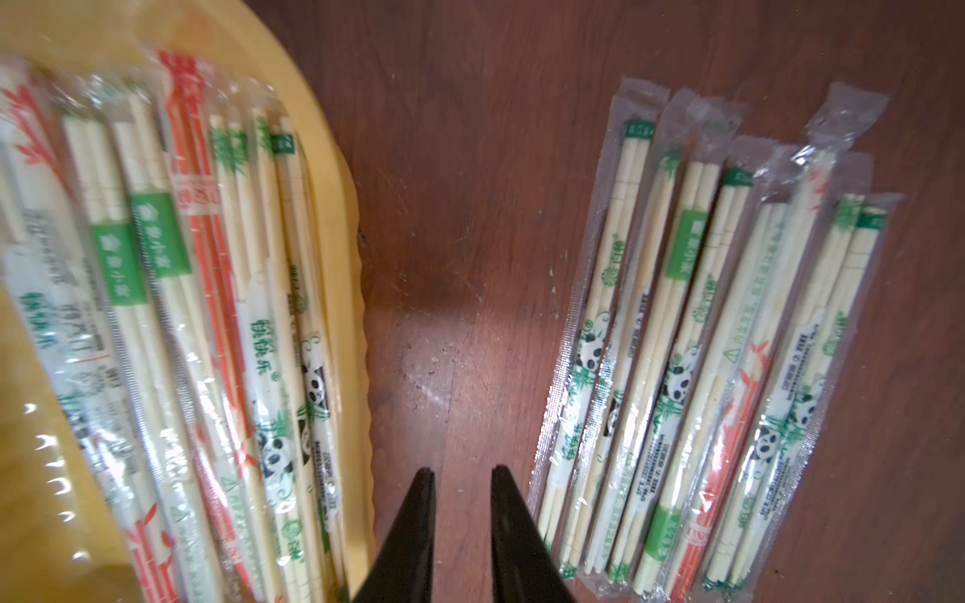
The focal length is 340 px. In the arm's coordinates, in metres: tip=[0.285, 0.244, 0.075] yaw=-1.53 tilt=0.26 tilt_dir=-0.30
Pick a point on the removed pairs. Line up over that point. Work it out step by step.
Removed pairs: pixel (687, 354)
Where the gripper would land: (460, 386)
Offset right in the image ≈ 0.105 m
Offset up in the image ≈ 0.014 m
Image right, in the arm's axes = (cos(yaw), sin(yaw)) = (cos(-1.53), sin(-1.53)) = (0.041, -0.999)
Image up, in the arm's axes = (-sin(yaw), cos(yaw)) = (0.999, 0.041)
Move = offset right × image right + offset up × image up = 0.105 × (0.041, -0.999) + 0.014 × (0.999, 0.041) = (0.018, -0.104) m
Goal = tip + move = (0.285, 0.244) + (0.018, -0.104) = (0.303, 0.140) m
Length of the move = √(0.018² + (-0.104)²) = 0.106 m
Lined up before the move (within 0.02 m)? 0.106 ≥ 0.02, so no
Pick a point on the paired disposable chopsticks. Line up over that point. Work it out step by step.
Paired disposable chopsticks: pixel (209, 313)
Where the gripper would land: (460, 386)
Offset right in the image ≈ -0.089 m
Offset up in the image ≈ 0.039 m
Image right, in the arm's axes = (cos(yaw), sin(yaw)) = (cos(-1.53), sin(-1.53)) = (0.041, -0.999)
Image up, in the arm's axes = (-sin(yaw), cos(yaw)) = (0.999, 0.041)
Move = offset right × image right + offset up × image up = -0.089 × (0.041, -0.999) + 0.039 × (0.999, 0.041) = (0.035, 0.091) m
Goal = tip + move = (0.285, 0.244) + (0.035, 0.091) = (0.320, 0.335) m
Length of the move = √(0.035² + 0.091²) = 0.097 m
Lined up before the move (within 0.02 m)? 0.097 ≥ 0.02, so no
